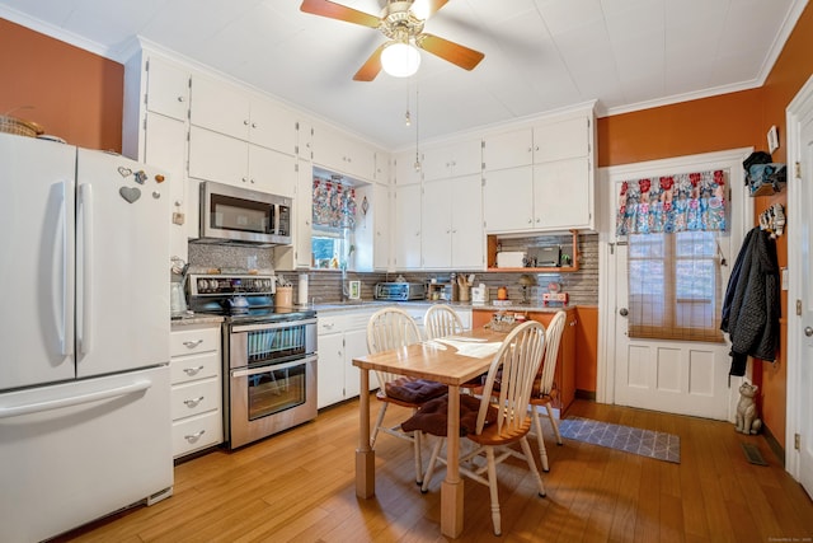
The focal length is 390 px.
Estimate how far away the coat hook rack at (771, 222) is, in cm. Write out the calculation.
Edge pixels: (776, 202), (776, 237)
Physical size ≈ 22.3 cm
Size in the image = 237 - 202 = 35 px
Distance = focal length × physical size / size in the image = 390 × 22.3 / 35 = 248.5 cm
